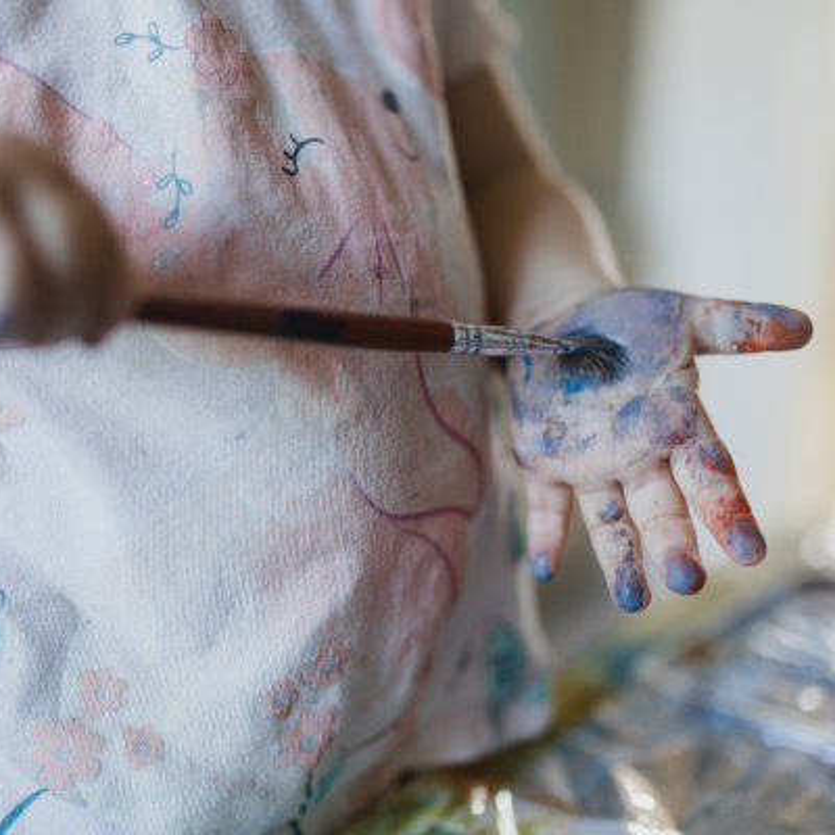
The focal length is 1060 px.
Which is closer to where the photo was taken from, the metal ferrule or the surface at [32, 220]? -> the surface at [32, 220]
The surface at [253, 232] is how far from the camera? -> 298 mm
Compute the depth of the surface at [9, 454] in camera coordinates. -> 292 mm
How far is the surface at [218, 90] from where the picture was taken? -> 300 mm
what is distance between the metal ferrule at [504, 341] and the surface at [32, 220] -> 157 mm
